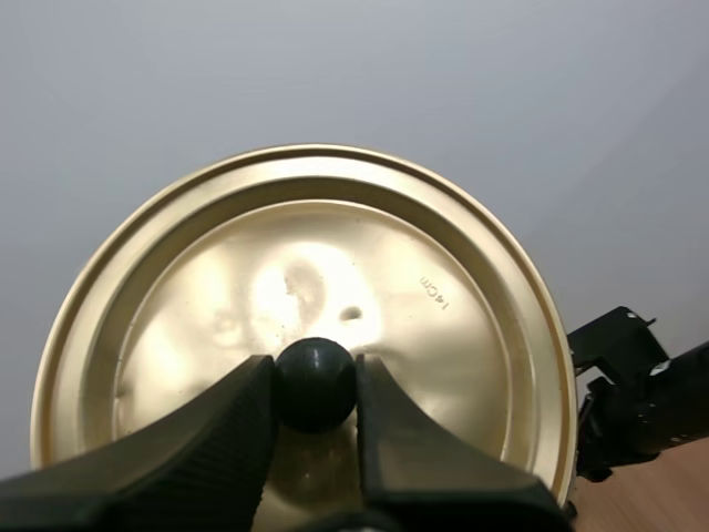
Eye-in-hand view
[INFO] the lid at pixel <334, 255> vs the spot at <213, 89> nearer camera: The lid at pixel <334, 255>
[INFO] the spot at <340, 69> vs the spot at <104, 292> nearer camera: The spot at <104, 292>
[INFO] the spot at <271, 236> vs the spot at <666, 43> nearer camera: The spot at <271, 236>
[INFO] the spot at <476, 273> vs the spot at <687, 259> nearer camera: The spot at <476, 273>
